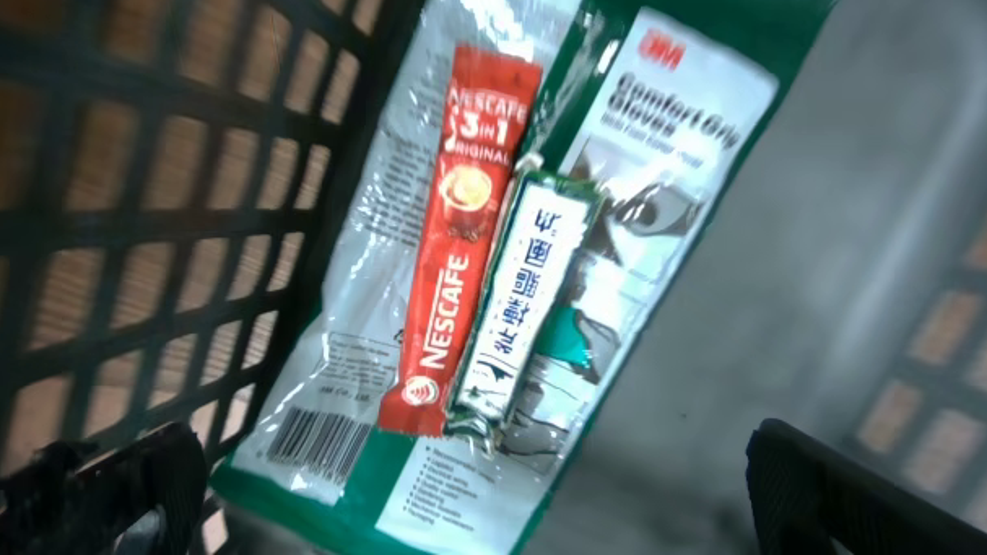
- The barcode sits toward which compass direction, west or east, if this photo was taken with the camera level and looking south?
= east
- If tape were laid horizontally from the left edge of the picture, which would it reach only using more tape, the green packet at <678, 49> or the barcode?
= the green packet
- If the centre marker had to be moved to sit on the green packet at <678, 49>, should the marker go right or left?
= right
- Sliding a ruler held flat across the picture from its bottom edge upward, which of the barcode or the green packet at <678, 49> does the ruler reach first?
= the barcode
